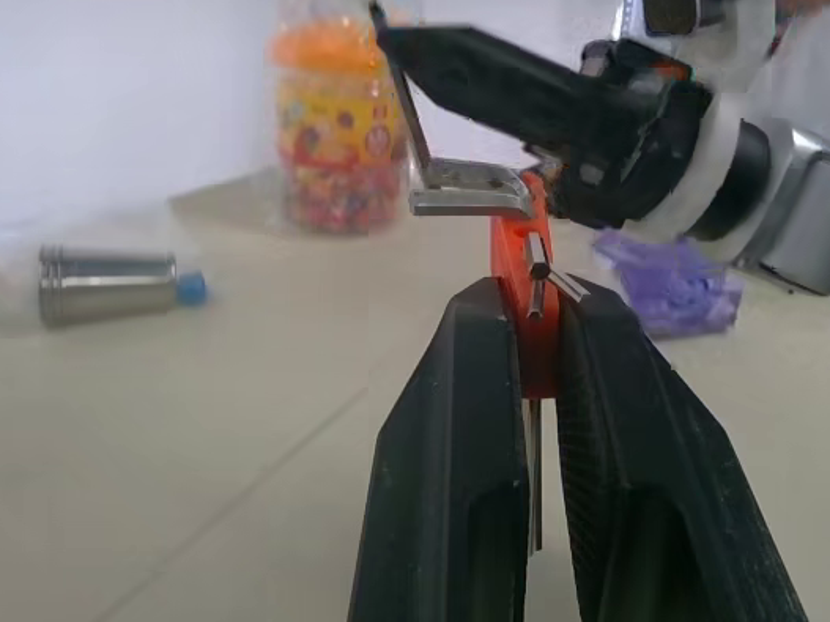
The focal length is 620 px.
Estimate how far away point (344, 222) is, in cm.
65.7
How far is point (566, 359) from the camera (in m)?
0.079
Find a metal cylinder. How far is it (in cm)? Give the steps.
Position in the image: (85, 287)
Edge pixels: (107, 252), (107, 318)
Span in the image = 318 - 252 = 66 px
Physical span ≈ 5.0 cm
Depth = focal length · physical span / span in the image = 620 · 5.0 / 66 = 47.0 cm
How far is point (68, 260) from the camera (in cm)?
45.2
